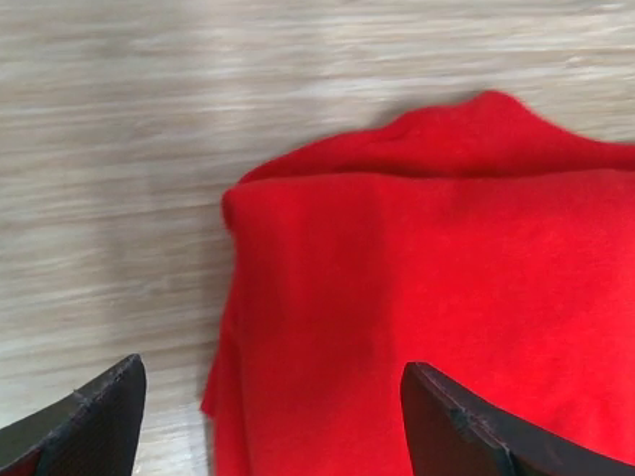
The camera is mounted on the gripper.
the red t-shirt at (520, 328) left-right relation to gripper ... right
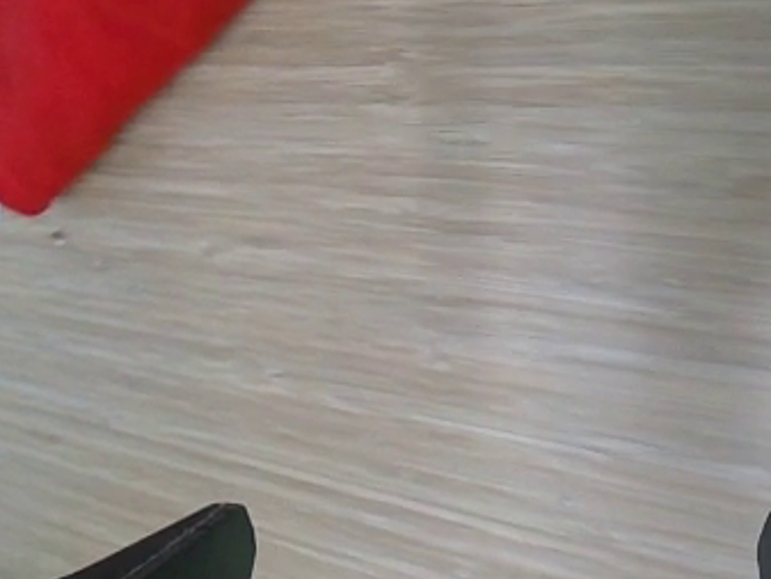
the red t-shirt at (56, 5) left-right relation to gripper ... left
